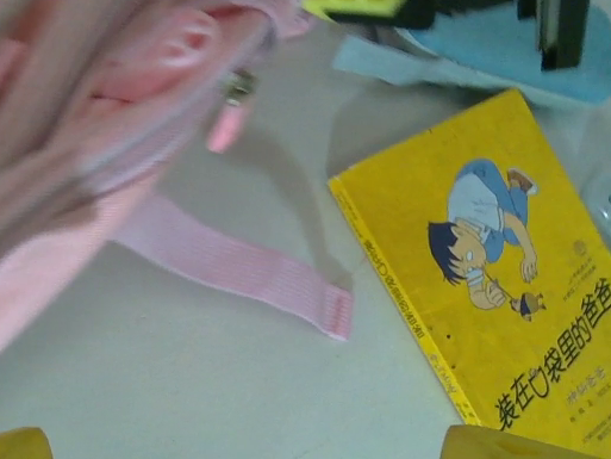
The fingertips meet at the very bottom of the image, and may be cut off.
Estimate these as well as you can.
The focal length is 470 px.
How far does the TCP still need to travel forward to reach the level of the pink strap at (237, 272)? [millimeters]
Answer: 139 mm
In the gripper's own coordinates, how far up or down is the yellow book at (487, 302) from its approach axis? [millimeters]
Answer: 55 mm down
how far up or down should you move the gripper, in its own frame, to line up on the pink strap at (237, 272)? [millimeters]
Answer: 30 mm down
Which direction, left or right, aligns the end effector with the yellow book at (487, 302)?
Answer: right
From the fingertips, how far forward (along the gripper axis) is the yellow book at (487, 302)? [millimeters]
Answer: 156 mm
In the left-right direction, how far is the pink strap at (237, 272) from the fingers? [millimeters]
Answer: 4 mm left
